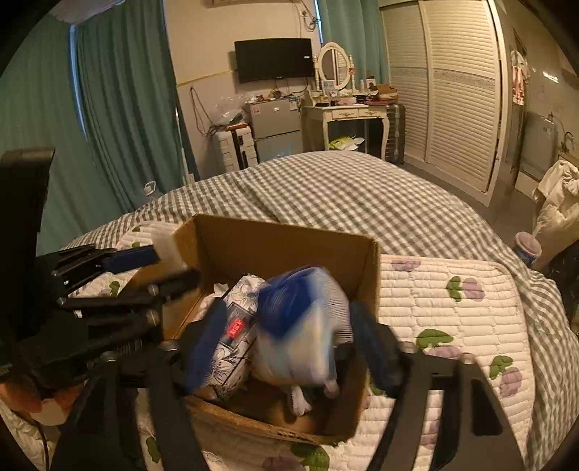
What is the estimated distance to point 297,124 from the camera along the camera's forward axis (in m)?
1.676

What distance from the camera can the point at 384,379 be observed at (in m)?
0.065

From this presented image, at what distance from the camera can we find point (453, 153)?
1.592 metres

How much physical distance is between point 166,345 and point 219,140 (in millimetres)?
1690

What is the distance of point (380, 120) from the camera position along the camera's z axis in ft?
6.148

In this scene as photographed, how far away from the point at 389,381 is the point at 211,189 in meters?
0.530

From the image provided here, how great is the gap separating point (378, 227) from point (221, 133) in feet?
4.919

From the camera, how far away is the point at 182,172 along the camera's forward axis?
6.039ft

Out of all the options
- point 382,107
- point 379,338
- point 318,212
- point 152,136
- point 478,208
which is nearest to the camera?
point 379,338

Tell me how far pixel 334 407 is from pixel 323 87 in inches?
90.50

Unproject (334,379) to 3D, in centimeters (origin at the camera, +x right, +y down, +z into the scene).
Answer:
(3.9, 11.5, 16.1)

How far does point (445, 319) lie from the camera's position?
0.215m

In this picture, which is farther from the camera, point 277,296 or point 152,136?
point 152,136

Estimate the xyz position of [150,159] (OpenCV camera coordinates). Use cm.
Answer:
(-129.8, -78.0, 169.8)

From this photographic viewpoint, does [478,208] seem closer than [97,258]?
No

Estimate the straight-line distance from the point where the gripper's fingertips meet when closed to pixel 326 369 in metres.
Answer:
0.052

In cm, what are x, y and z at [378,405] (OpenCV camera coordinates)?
(8.9, 16.0, 16.4)

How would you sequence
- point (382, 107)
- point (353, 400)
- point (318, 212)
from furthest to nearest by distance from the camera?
point (382, 107) → point (318, 212) → point (353, 400)

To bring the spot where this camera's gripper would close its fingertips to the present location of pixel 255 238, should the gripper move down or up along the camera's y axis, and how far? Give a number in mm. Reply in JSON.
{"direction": "up", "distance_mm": 42}

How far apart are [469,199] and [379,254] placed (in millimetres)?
2101

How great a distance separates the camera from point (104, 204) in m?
1.473

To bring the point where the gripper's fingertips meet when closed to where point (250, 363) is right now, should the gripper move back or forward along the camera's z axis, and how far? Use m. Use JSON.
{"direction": "forward", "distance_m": 0.028}

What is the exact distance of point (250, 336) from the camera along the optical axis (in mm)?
164

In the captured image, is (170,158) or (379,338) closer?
(379,338)

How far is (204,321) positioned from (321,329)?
0.262ft

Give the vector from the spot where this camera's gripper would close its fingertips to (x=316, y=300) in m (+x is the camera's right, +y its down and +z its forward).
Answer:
(0.018, 0.004, 0.022)

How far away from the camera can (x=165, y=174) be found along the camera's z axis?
72.13 inches
